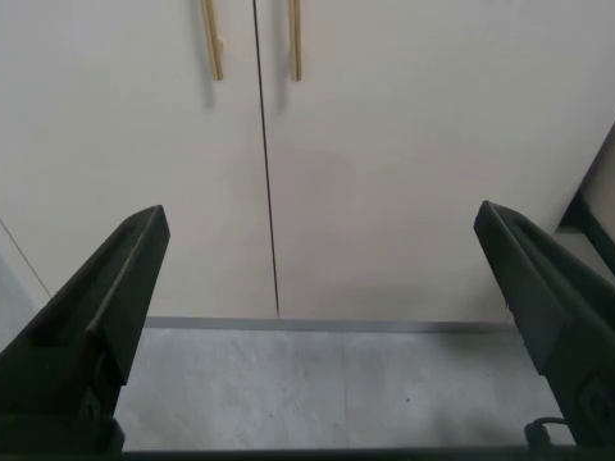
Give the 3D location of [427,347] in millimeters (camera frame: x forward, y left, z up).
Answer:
(842, -238, -235)

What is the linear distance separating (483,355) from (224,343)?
514 millimetres

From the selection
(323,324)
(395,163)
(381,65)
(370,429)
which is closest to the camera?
(381,65)

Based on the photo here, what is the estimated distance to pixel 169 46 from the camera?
0.436 metres

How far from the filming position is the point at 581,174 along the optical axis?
54.3cm

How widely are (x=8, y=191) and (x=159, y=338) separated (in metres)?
0.409

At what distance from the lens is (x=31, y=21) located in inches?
16.52

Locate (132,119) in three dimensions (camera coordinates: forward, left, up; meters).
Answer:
(0.494, 0.209, 0.132)

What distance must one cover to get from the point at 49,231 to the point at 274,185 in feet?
1.173

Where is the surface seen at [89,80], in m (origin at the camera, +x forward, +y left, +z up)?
(0.461, 0.245, 0.168)

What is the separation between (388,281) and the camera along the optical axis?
68.4 centimetres

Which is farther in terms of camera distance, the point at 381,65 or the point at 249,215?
the point at 249,215

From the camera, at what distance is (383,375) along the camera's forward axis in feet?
2.608

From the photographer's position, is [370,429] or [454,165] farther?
[370,429]

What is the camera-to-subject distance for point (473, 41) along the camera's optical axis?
0.434 meters

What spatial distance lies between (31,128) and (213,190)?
0.760 ft

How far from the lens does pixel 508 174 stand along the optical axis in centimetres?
54.4

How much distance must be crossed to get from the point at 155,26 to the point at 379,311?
0.548m

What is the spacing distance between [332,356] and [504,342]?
0.348 metres

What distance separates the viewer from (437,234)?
61.5 cm

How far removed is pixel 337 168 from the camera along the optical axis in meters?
0.538

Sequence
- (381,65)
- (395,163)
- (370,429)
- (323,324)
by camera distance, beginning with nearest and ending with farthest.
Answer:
(381,65)
(395,163)
(370,429)
(323,324)
